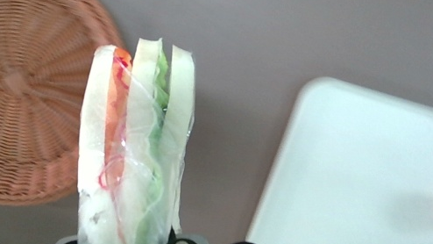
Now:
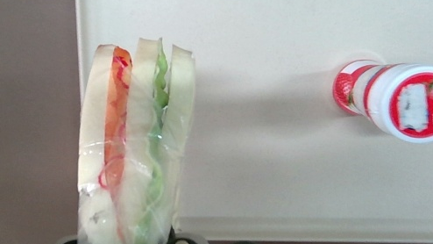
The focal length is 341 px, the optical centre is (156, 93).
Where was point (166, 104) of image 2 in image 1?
moved
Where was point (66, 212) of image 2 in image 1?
[221, 237]
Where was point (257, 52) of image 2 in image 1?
[401, 171]
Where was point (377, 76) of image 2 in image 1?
out of view
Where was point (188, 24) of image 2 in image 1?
[363, 138]
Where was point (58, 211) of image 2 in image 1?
[216, 234]
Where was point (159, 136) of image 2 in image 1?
moved
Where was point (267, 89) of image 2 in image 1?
[398, 198]
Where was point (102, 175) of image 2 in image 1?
moved
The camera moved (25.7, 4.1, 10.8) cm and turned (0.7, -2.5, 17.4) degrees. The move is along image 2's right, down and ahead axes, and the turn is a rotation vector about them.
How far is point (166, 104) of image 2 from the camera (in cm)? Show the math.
In image 1: it moved, so can't triangulate
Depth ≈ 13.9 cm
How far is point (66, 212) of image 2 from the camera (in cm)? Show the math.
In image 1: (221, 237)
Lens distortion: small
Corrected for the turn = (221, 237) rotated by (-0.7, 2.5, -17.4) degrees = (278, 215)
Shift in x = 278 - 66 = 212 px
Pixels from centre = 278 - 156 = 122 px
Depth = (focal length * move right - pixels from centre * move ahead) / shift = (341 * 25.7 - 122 * 10.8) / 212 = (8763.7 - 1317.6) / 212 = 7446.1 / 212 = 35.1 cm
